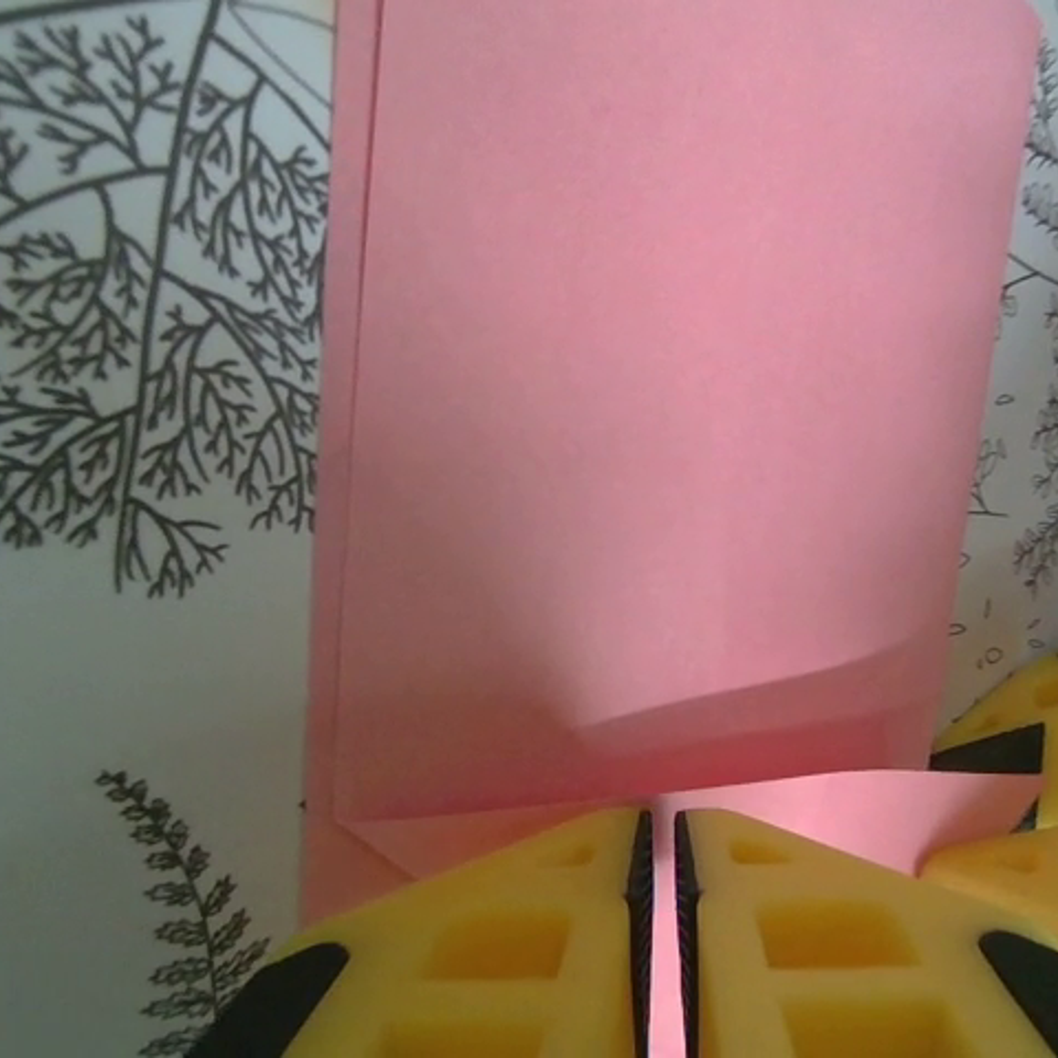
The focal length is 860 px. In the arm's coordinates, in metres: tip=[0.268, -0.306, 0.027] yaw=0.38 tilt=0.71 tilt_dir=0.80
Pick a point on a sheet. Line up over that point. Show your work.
Sheet: pixel (664, 397)
Where the gripper would land: (601, 801)
Error right in the picture ≈ 0.009 m
Error up in the picture ≈ 0.048 m
Picture right, in the arm's axes = (cos(yaw), sin(yaw)) = (cos(0.38), sin(0.38)) = (0.929, 0.371)
Picture up, in the arm's axes = (-sin(yaw), cos(yaw)) = (-0.371, 0.929)
Move = error right · picture right + error up · picture up = 0.009 · (0.929, 0.371) + 0.048 · (-0.371, 0.929) = (-0.009, 0.048) m
Target = tip + move = (0.268, -0.306) + (-0.009, 0.048) = (0.259, -0.258) m
Length of the move = √((-0.009)² + 0.048²) = 0.049 m
Lined up before moving (within 0.02 m)? 0.049 ≥ 0.02, so no
